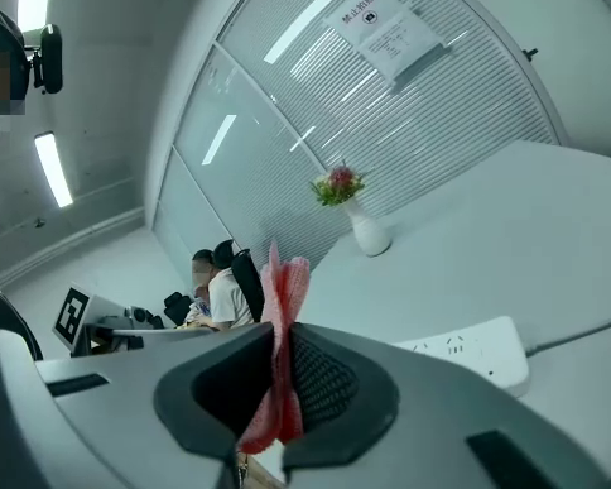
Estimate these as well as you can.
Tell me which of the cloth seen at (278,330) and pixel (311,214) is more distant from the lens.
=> Pixel (311,214)
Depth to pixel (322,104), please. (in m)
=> About 0.89 m
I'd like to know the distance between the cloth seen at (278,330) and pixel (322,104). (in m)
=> About 1.14 m
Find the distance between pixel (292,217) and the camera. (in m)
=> About 1.36 m
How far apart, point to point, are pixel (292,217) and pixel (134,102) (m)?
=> About 2.93 m
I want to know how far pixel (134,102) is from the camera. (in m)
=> About 1.64 m
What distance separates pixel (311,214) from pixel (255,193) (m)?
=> About 0.50 m
